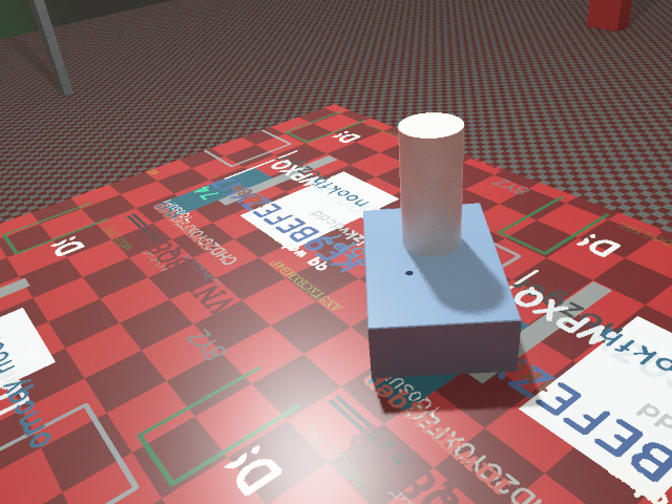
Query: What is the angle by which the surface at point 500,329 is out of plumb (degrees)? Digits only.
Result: 0
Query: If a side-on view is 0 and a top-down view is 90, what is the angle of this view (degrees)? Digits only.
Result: 33
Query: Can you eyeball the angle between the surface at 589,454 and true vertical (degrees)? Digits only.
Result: 90
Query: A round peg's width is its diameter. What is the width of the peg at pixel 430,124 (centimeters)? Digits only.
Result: 3
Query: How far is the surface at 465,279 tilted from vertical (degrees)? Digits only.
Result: 90
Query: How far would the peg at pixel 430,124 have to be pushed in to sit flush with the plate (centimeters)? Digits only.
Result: 7
